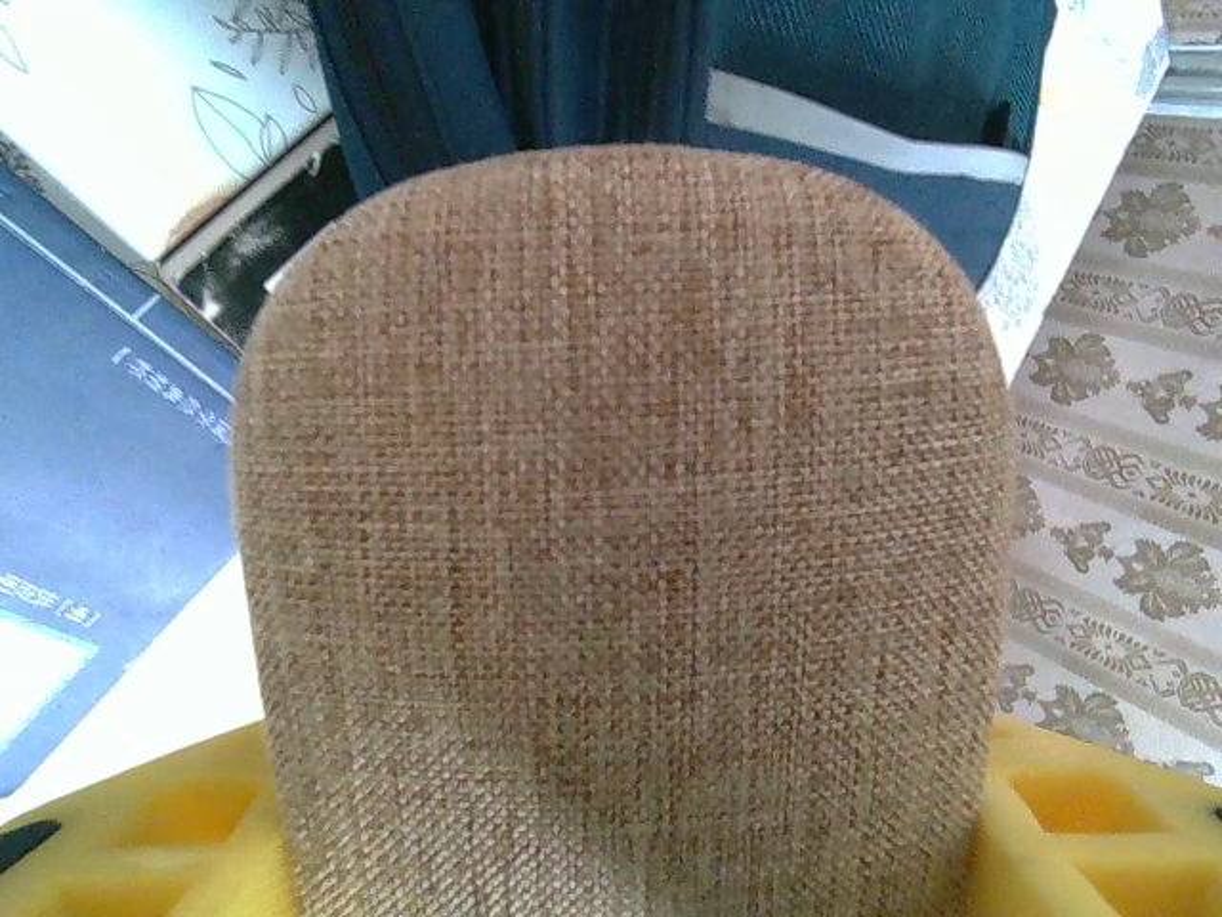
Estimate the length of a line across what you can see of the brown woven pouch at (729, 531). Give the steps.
True size ~ 6.1 cm
Endpoints: (239, 531), (1009, 531)
Apparent size = 1009 - 239 = 770 px
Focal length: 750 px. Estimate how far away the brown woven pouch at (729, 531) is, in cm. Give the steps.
Depth = focal length * true size / apparent size = 750 * 6.1 / 770 = 5.9 cm
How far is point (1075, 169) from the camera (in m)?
0.550
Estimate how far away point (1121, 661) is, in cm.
61.8
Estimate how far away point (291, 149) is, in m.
0.192
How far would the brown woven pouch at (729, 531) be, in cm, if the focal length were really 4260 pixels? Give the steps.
Depth = focal length * true size / apparent size = 4260 * 6.1 / 770 = 33.7 cm
